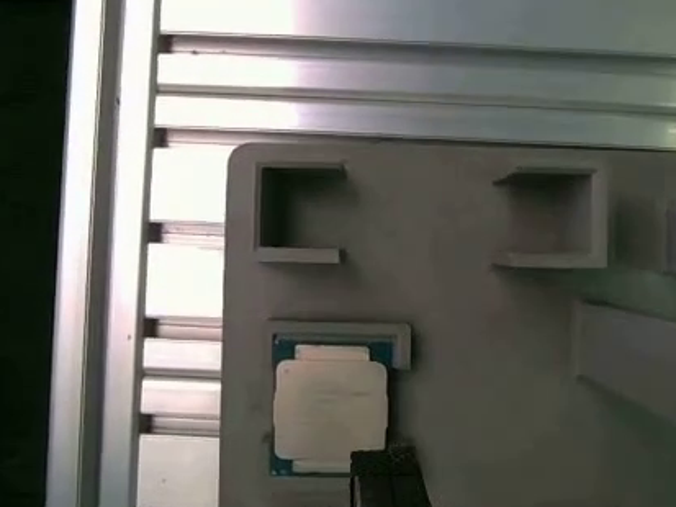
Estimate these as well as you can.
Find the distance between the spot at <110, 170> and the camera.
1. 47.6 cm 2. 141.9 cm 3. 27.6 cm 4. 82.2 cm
3
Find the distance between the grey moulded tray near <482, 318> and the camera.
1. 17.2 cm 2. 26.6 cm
2
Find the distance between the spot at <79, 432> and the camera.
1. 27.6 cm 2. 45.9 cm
1
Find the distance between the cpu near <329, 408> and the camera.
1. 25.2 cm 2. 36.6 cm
1
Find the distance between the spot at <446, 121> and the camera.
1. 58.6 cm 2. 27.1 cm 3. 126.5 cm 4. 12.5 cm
2
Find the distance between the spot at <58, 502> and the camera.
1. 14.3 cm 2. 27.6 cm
2
